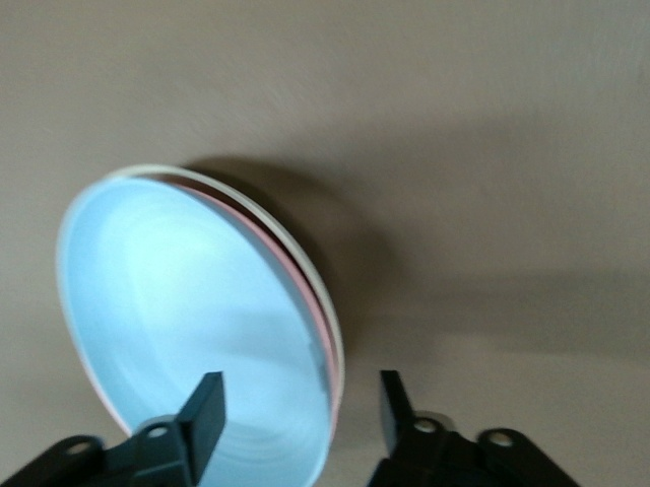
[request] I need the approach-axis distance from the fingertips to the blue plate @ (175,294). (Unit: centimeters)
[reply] 7.7 centimeters ahead.
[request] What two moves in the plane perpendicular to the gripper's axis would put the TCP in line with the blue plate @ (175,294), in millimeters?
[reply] Move the gripper 81 millimeters to the left and 21 millimeters up.
